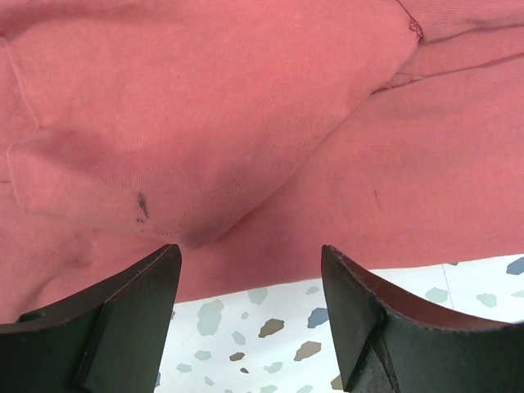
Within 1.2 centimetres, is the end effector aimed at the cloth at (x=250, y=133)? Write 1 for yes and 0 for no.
0
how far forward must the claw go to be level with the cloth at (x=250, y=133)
Around 2.3 inches.
